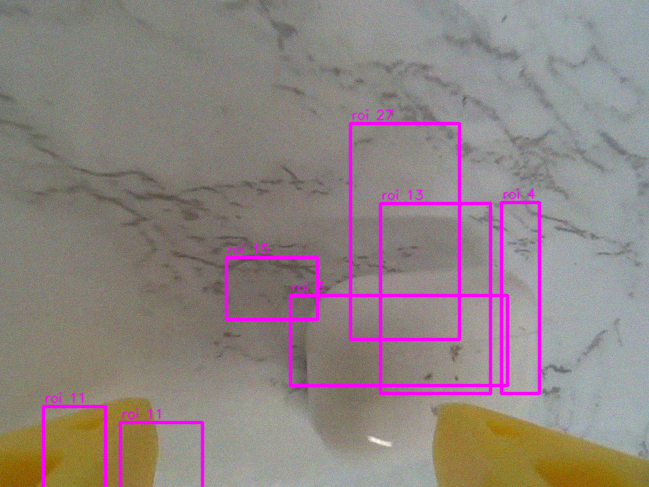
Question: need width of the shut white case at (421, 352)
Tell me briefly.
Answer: The shut white case at (421, 352): about 0.039 metres.

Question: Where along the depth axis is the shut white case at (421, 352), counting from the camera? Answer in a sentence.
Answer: The depth is 0.105 metres.

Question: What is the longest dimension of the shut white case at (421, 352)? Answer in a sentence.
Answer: That's around 0.055 metres.

